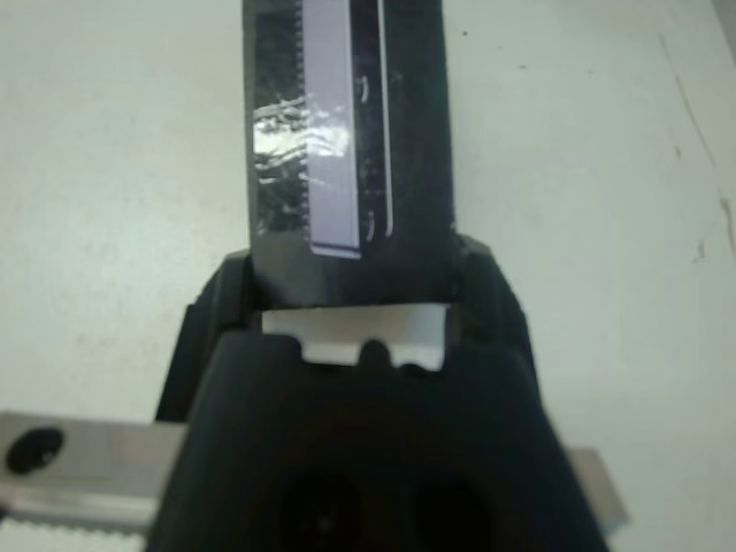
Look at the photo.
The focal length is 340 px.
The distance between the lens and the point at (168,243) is 11.8 cm.
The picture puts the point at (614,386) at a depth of 12.7 cm.
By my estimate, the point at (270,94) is 9.6 cm from the camera.
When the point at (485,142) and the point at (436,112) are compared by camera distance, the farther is the point at (485,142).
